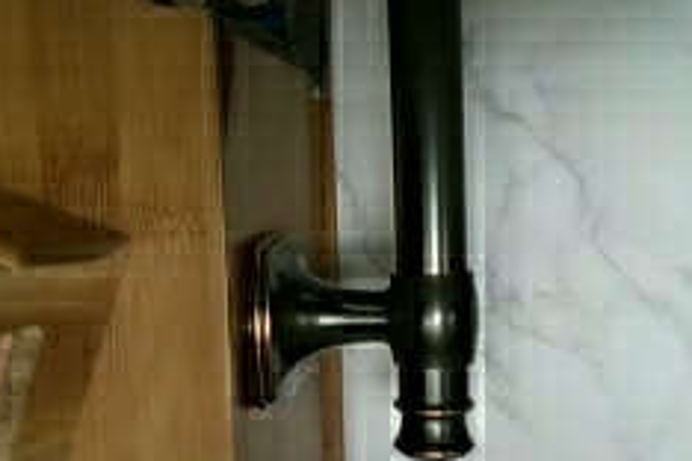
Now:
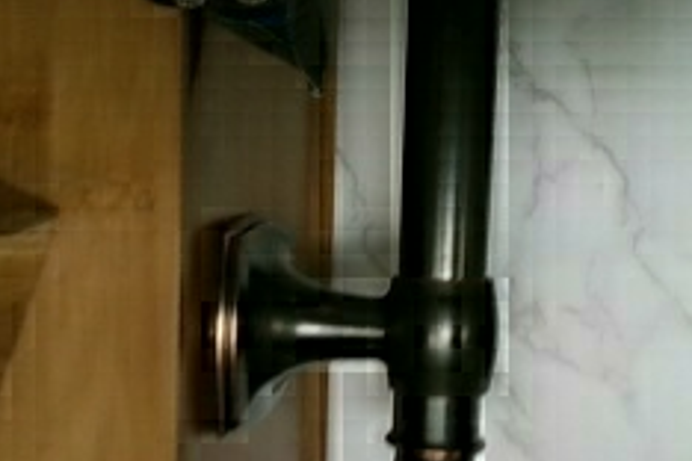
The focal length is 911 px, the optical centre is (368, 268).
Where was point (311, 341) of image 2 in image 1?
[330, 329]
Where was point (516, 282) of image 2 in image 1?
[495, 273]
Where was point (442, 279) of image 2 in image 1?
[431, 273]
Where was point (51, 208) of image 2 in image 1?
[125, 237]
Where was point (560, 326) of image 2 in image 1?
[535, 308]
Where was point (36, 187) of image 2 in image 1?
[111, 222]
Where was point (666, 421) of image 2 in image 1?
[628, 382]
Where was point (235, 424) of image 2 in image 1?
[271, 399]
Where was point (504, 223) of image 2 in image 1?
[482, 223]
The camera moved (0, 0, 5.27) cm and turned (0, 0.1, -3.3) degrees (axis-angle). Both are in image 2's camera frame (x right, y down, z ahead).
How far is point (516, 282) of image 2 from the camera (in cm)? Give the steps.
In image 1: (495, 273)
Lens distortion: small
With the camera's turn undone = (495, 273) rotated by (0, -0.1, 3.3) degrees = (493, 280)
Disparity in x = 493 - 516 = -23 px
Pixels from centre = 493 - 368 = 125 px
Depth = (focal length * move right - pixels from centre * move ahead) / disparity = (911 * 0 - 125 * 5.27) / (-23) = (0 - 658.75) / (-23) = -658.75 / (-23) = 28.6 cm
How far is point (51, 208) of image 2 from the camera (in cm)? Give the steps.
In image 1: (125, 237)
Lens distortion: small
With the camera's turn undone = (125, 237) rotated by (0, -0.1, 3.3) degrees = (125, 223)
Disparity in x = 125 - 51 = 74 px
Pixels from centre = 125 - 368 = -243 px
Depth = (focal length * move right - pixels from centre * move ahead) / disparity = (911 * 0 - (-243) * 5.27) / 74 = (0 - (-1280.61)) / 74 = 1280.61 / 74 = 17.3 cm
